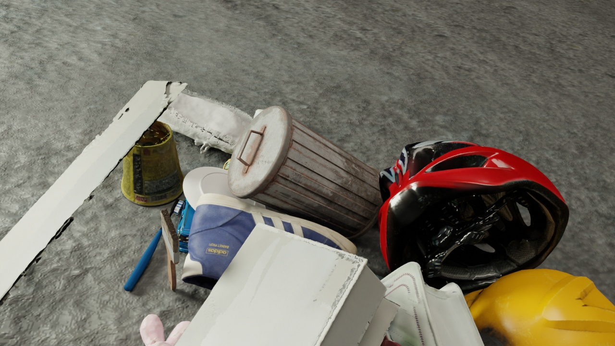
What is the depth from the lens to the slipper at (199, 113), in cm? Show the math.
Edges: (169, 85), (249, 123)
True size across the view ≈ 16.0 cm
Size in pixels = √((249 - 169)² + (123 - 85)²) = 89 px
Focal length ≈ 440 px
Depth = focal length × true size / size in pixels = 440 × 16.0 / 89 = 79.1 cm
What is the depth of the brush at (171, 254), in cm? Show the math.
Edges: (163, 208), (175, 289)
True size across the view ≈ 9.7 cm
Size in pixels = √((175 - 163)² + (289 - 208)²) = 82 px
Depth = focal length × true size / size in pixels = 440 × 9.7 / 82 = 52.0 cm
